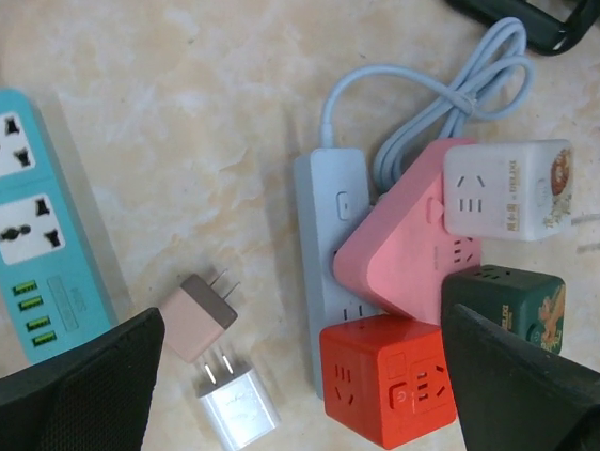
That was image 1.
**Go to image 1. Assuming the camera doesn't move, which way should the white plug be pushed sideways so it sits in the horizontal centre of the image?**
left

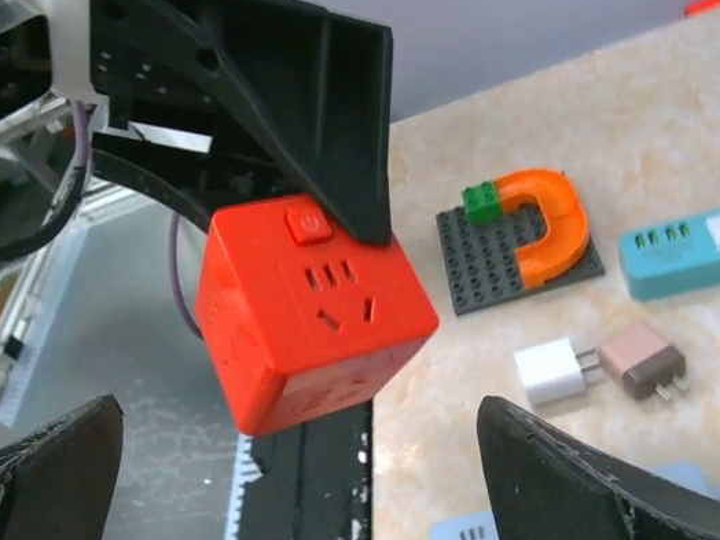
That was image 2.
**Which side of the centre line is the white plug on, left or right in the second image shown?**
right

